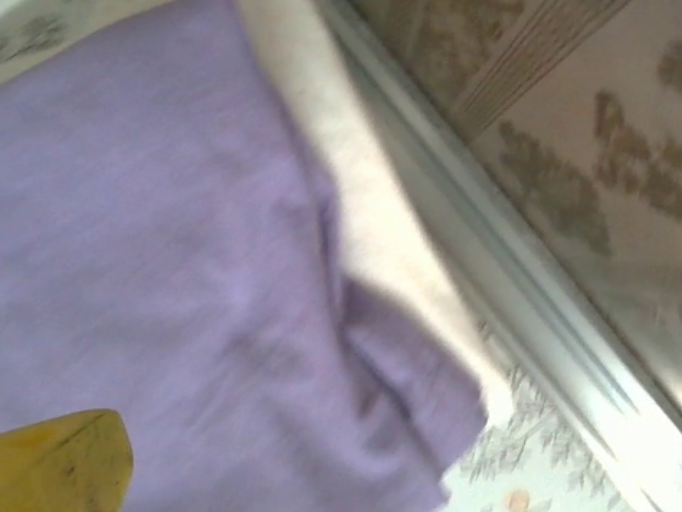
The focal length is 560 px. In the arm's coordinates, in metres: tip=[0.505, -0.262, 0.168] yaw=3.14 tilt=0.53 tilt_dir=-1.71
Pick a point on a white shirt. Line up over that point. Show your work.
White shirt: at (354, 147)
Going straight down, the gripper lands at: (381, 344)
Offset right in the picture ~ -0.008 m
Offset up in the picture ~ 0.074 m
Picture right, in the arm's axes = (cos(yaw), sin(yaw)) = (cos(3.14), sin(3.14)) = (-1.000, 0.002)
Picture up, in the arm's axes = (-sin(yaw), cos(yaw)) = (-0.002, -1.000)
Move = offset right * picture right + offset up * picture up = -0.008 * (-1.000, 0.002) + 0.074 * (-0.002, -1.000) = (0.008, -0.074) m
New position = tip + move = (0.505, -0.262) + (0.008, -0.074) = (0.513, -0.336) m
Distance to move = sqrt(0.008**2 + (-0.074)**2) = 0.074 m
Lined up before moving (within 0.02 m)? 0.074 >= 0.02, so no
